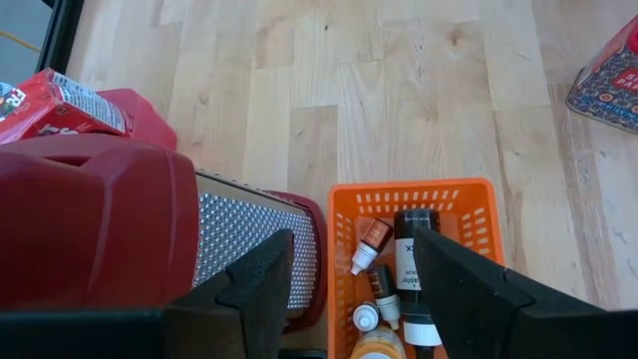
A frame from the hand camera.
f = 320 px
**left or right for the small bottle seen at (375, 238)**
right

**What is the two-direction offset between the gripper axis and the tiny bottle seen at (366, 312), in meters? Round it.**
right by 0.02 m, down by 0.10 m

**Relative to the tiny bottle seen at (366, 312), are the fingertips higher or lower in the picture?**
higher

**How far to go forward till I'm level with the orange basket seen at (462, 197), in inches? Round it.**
5 in

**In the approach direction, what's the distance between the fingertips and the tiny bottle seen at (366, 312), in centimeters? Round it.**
8 cm

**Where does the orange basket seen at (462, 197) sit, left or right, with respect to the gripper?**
right

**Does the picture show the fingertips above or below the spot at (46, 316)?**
above

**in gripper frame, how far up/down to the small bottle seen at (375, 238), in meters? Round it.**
down by 0.07 m

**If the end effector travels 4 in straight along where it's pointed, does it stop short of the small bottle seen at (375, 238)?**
yes

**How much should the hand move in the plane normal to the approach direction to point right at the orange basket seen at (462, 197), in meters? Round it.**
right by 0.09 m, down by 0.04 m

